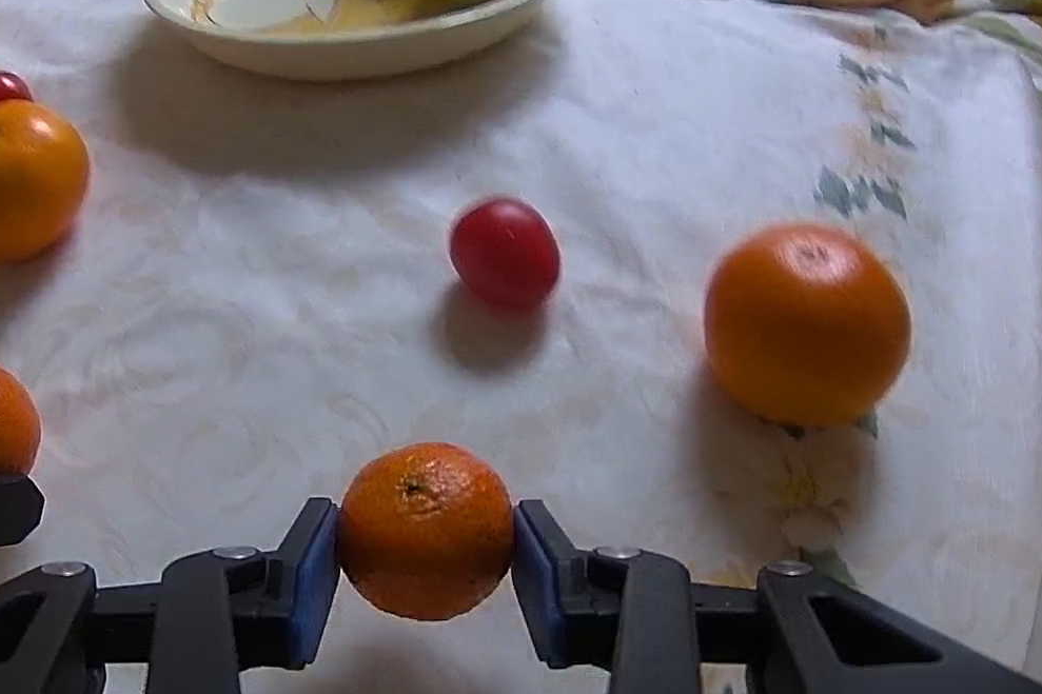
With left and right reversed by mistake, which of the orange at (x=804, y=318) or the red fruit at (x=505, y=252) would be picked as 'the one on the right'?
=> the red fruit
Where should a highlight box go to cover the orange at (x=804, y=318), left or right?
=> right
